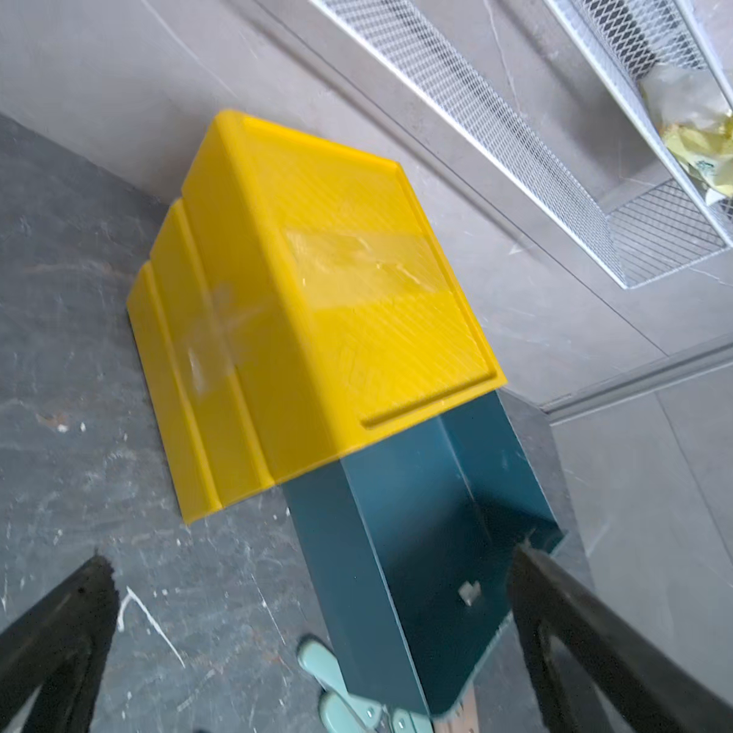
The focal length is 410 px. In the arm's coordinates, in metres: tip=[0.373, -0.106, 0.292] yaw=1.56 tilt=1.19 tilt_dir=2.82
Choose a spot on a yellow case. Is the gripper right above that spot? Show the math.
Yellow case: at (306, 329)
Spot straight below the gripper: (68, 633)
Error right in the image ≈ 0.033 m
Error up in the image ≈ 0.117 m
Image right, in the arm's axes = (cos(yaw), sin(yaw)) = (cos(1.56), sin(1.56)) = (0.011, 1.000)
Image up, in the arm's axes = (-sin(yaw), cos(yaw)) = (-1.000, 0.011)
Move = error right * image right + error up * image up = 0.033 * (0.011, 1.000) + 0.117 * (-1.000, 0.011) = (-0.117, 0.034) m
Goal = tip + move = (0.373, -0.106) + (-0.117, 0.034) = (0.256, -0.072) m
Distance to move = sqrt((-0.117)^2 + 0.034^2) = 0.122 m
Lined up (within 0.02 m)? 0.122 >= 0.02, so no
